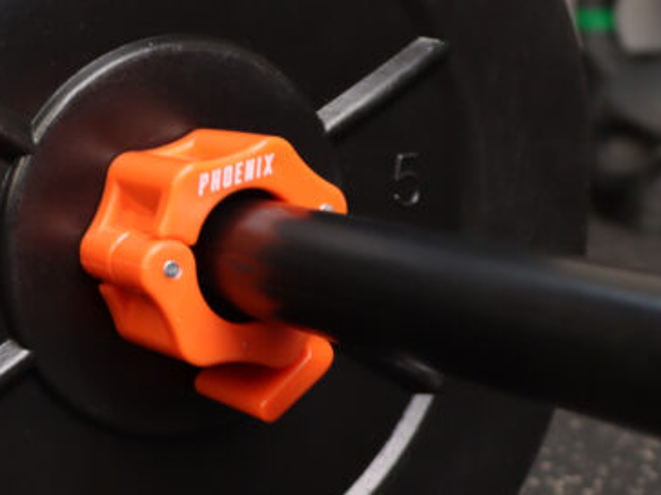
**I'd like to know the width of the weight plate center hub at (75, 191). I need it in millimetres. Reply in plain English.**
My estimate is 170 mm.

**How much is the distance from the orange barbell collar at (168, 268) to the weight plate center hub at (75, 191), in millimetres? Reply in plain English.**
I get 59 mm.

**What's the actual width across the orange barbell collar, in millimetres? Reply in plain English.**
113 mm, roughly.

